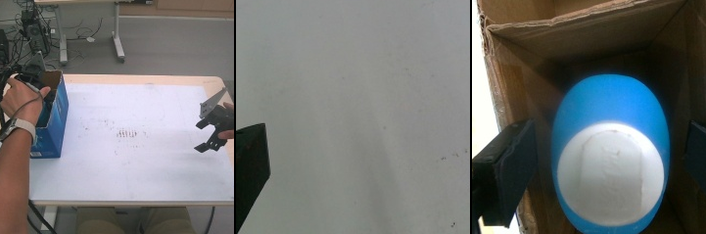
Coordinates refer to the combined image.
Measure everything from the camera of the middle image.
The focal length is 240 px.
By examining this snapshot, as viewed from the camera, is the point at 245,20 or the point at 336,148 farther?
the point at 245,20

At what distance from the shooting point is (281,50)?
0.738 ft

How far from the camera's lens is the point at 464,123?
0.688ft

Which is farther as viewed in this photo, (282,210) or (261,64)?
(261,64)

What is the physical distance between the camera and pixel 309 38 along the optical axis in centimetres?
22.6

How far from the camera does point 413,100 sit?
21.4cm

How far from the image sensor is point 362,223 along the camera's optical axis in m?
0.20

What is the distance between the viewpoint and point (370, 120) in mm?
213

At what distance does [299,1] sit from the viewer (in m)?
0.23

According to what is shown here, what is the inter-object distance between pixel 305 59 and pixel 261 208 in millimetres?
140

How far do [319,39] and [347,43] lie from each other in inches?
1.07

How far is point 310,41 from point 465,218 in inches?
8.18

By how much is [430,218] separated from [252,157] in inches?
6.72

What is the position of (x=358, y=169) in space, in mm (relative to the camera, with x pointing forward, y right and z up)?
(206, 5, -46)

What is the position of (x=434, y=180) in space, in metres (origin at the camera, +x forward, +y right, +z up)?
(0.203, 0.070, -0.054)

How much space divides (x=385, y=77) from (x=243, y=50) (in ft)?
0.46

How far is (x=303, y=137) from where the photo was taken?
0.696 feet

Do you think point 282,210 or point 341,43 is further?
point 341,43

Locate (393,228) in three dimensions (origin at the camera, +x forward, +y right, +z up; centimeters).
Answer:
(19.8, 3.4, -9.4)

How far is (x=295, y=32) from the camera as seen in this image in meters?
0.23
